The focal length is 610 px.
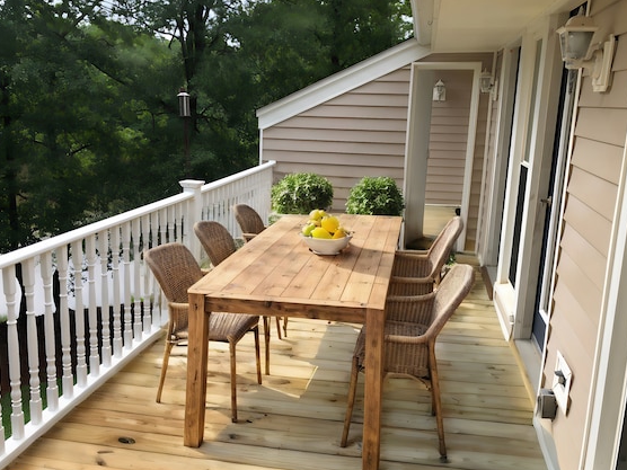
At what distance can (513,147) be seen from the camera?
184 inches

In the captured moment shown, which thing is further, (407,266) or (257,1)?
(257,1)

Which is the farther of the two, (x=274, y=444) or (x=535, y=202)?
(x=535, y=202)

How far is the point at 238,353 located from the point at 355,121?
3945 mm

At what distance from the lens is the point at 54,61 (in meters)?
12.1

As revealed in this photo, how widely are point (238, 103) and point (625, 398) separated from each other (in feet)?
40.7

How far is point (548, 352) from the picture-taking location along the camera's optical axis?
9.95ft

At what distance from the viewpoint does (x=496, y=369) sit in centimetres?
378

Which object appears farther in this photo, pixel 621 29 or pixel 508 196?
pixel 508 196

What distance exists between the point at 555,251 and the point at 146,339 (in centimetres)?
253

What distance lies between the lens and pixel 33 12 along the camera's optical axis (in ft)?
40.7

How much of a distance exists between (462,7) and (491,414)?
7.91 ft

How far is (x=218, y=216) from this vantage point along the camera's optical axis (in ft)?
17.9

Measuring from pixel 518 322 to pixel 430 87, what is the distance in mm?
3575

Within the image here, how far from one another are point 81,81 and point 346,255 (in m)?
10.3

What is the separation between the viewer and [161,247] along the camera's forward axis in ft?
10.2

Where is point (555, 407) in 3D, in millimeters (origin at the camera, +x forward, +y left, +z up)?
(2751, -1083, -773)

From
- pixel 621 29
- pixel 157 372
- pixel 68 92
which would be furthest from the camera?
pixel 68 92

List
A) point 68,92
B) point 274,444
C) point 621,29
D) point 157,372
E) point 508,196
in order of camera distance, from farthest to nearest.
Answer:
point 68,92, point 508,196, point 157,372, point 274,444, point 621,29

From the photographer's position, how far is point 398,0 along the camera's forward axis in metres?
14.2

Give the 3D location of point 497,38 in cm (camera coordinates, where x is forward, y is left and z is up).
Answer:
(541, -164, 174)

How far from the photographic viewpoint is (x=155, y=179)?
1350 cm

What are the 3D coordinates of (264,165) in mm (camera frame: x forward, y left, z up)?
(7001, 569, 809)
